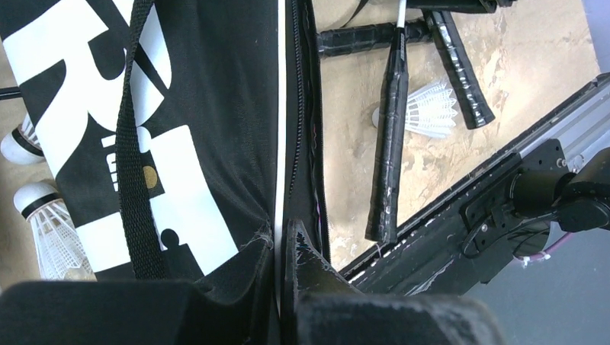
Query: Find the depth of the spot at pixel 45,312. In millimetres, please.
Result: 32 mm
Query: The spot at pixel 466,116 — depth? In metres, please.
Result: 0.350 m
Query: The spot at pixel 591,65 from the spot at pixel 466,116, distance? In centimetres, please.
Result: 32.9 cm
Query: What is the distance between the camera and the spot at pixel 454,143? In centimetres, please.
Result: 40.8 cm
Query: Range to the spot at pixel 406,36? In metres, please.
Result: 0.338 m
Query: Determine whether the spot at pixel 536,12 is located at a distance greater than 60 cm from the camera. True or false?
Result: false
